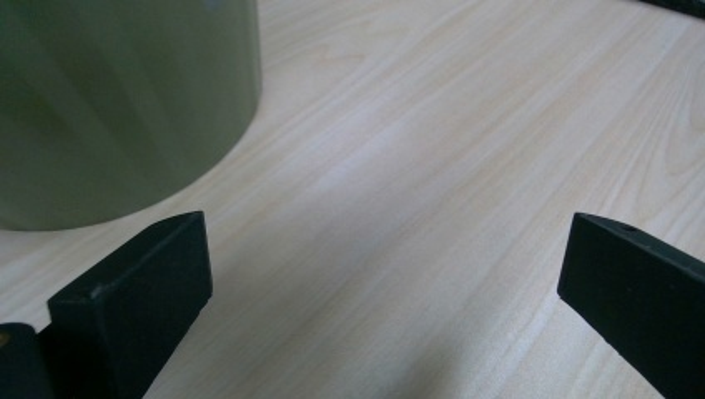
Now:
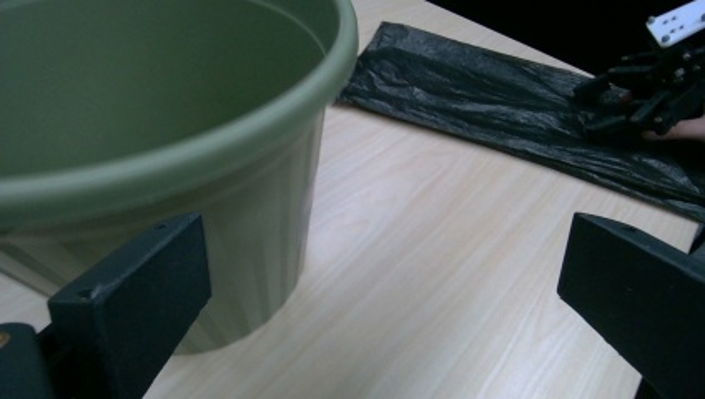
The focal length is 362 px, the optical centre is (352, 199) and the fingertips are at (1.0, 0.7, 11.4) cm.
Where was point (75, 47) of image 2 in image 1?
out of view
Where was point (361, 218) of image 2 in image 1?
[353, 52]
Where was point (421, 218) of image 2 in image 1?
[446, 54]
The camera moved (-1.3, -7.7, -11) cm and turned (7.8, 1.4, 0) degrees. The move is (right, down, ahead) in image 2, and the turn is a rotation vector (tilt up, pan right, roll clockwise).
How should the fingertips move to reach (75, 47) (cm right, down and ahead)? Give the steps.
In image 1: out of view, so can't triangulate
Estimated depth ~ 23.8 cm
Right of the camera ~ -18.4 cm
Down from the camera ~ -10.1 cm
From the fingertips = (right, down, depth) - fingertips = (-18.4, -10.1, 23.8) - (1.0, 0.7, 11.4) = (-19.4, -10.8, 12.4) cm
Between the fingers? no
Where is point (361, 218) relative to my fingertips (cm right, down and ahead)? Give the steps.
In image 1: (353, 52)
Lens distortion: small
Without the rotation = (353, 52) rotated by (-7.8, -1.4, 0) degrees = (344, 107)
Disparity in y = 107 - 218 = -111 px
Pixels from centre = 107 - 199 = -92 px
Depth = (focal length * move down - pixels from centre * move ahead) / disparity = (362 * (-7.7) - (-92) * (-11)) / (-111) = (-2787.4 - 1012) / (-111) = -3799.4 / (-111) = 34.2 cm
Right of the camera = (x - centre x) * depth / focal length = (361 - 352) * 34.2 / 362 = 0.9 cm
Down from the camera = (y - centre y) * depth / focal length = (218 - 199) * 34.2 / 362 = 1.8 cm
From the fingertips = (right, down, depth) - fingertips = (0.9, 1.8, 34.2) - (1.0, 0.7, 11.4) = (-0.1, 1.1, 22.8) cm
Between the fingers? no
